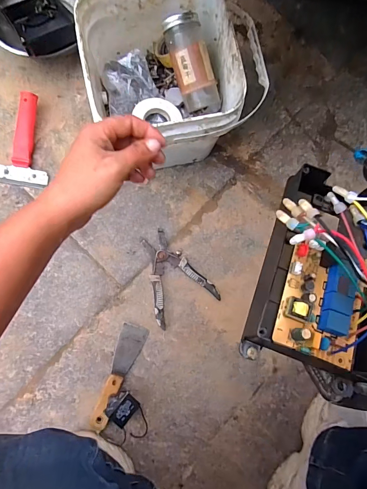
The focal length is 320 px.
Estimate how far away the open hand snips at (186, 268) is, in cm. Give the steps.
Edges: (158, 228), (164, 329)
True size across the view ≈ 18.3 cm
Size in the image = √((164 - 158)² + (329 - 228)²) = 101 px
Distance from the camera = focal length · true size / size in the image = 320 · 18.3 / 101 = 58.0 cm
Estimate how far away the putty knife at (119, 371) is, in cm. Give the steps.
Edges: (137, 325), (96, 432)
True size across the view ≈ 20.0 cm
Size in the image = √((137 - 96)² + (432 - 325)²) = 115 px
Distance from the camera = focal length · true size / size in the image = 320 · 20.0 / 115 = 55.7 cm
